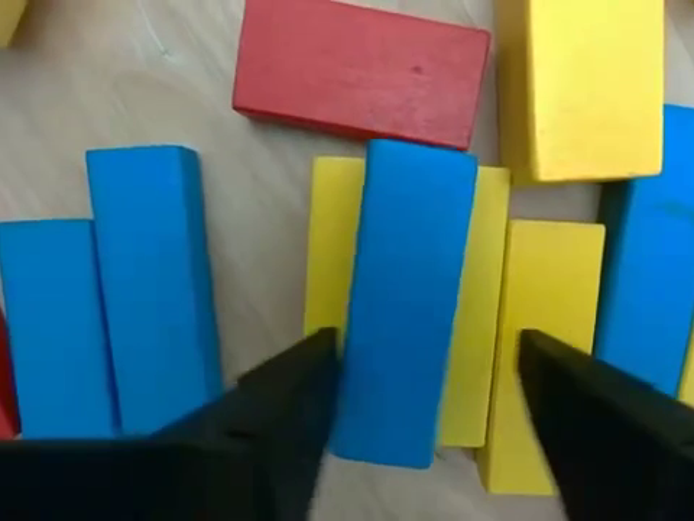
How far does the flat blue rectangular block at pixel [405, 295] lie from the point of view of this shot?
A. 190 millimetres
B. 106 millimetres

B

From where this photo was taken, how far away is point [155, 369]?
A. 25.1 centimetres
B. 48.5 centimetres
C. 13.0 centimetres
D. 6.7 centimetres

C

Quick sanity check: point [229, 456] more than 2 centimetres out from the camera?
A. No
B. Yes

B

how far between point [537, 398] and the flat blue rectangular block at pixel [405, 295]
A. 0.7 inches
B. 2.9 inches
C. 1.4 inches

C

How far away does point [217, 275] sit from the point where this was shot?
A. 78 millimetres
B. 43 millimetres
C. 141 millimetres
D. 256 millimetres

C

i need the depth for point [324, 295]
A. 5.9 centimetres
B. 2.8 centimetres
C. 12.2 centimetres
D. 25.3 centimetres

C

